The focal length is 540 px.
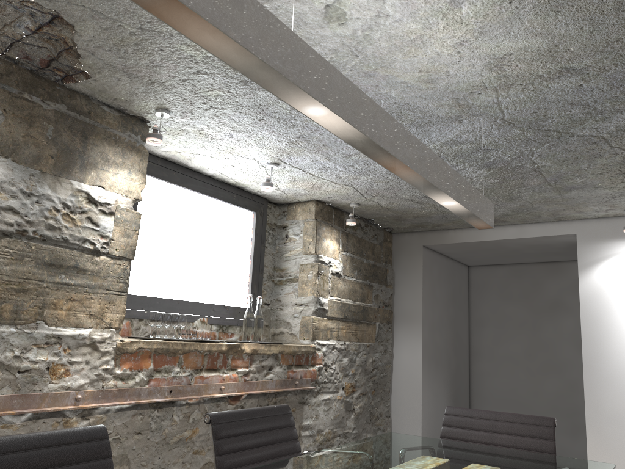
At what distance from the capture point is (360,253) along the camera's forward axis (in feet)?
15.0

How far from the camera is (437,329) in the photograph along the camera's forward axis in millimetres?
5178

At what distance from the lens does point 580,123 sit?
2.51 m

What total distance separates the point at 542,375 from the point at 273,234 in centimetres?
328

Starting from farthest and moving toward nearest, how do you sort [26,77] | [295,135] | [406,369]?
[406,369], [295,135], [26,77]

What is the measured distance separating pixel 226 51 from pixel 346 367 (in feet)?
11.6

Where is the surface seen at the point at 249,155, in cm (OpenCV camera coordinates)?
(-37, -46, 317)

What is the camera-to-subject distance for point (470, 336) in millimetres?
5965

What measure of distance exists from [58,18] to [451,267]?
4.53m

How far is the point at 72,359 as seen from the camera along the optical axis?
2310 millimetres

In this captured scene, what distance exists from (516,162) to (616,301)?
5.79 ft

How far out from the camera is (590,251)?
4234 millimetres

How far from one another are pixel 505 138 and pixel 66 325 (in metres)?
2.25

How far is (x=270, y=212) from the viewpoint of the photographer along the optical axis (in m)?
4.18

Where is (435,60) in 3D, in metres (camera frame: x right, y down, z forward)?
(0.46, -0.65, 2.02)

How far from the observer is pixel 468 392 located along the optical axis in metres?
5.83

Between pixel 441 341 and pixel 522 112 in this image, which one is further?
pixel 441 341

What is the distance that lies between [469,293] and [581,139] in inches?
140

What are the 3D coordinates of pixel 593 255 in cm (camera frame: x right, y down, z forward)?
(219, 16, 422)

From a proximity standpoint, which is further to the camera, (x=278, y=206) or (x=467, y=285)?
(x=467, y=285)

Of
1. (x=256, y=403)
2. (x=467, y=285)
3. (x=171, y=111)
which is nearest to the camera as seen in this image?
(x=171, y=111)

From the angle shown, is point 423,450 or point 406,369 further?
point 406,369

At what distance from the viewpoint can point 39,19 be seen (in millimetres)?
1912
